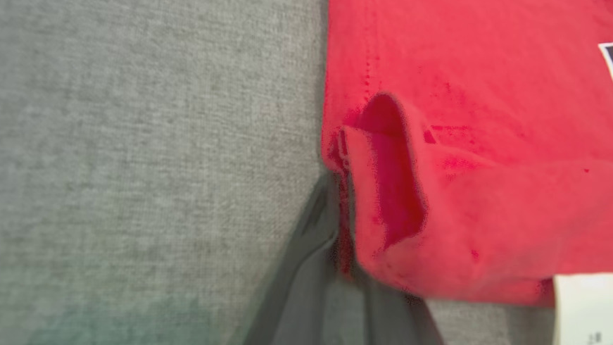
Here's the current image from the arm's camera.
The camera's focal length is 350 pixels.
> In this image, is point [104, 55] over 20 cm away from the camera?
No.
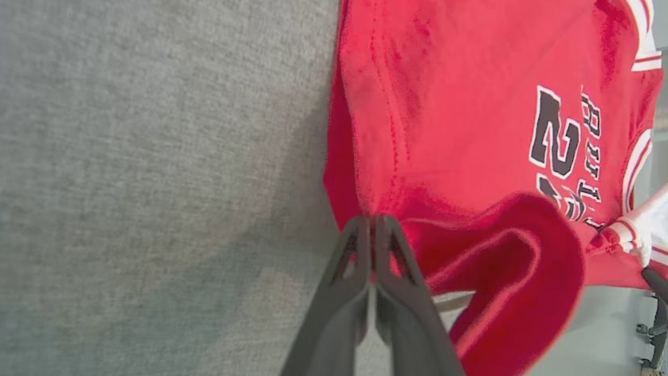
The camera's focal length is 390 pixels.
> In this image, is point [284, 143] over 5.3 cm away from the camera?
Yes.
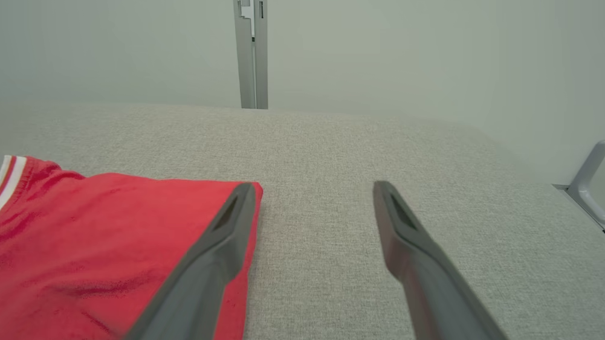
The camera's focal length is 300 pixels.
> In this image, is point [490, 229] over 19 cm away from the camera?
Yes.
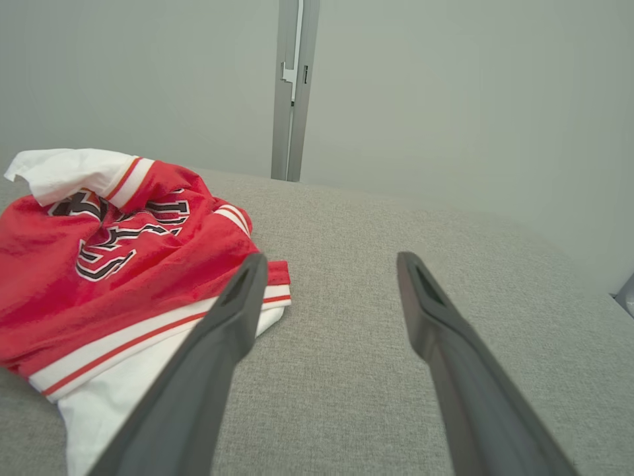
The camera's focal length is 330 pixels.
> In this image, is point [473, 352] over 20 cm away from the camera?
No.
